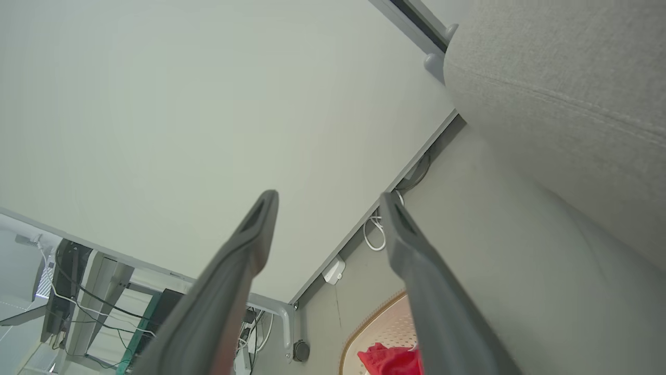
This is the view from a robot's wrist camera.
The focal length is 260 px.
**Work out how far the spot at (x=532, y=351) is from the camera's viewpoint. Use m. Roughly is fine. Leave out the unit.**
0.39

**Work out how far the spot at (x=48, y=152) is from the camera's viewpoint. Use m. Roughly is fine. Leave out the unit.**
0.59

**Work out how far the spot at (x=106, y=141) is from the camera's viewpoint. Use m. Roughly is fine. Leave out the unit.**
0.60

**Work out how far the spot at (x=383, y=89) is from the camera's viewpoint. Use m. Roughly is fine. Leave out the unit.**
0.64

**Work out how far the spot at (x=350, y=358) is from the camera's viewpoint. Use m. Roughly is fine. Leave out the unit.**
0.51

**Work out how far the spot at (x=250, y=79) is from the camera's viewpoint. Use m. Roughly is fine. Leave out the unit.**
0.58

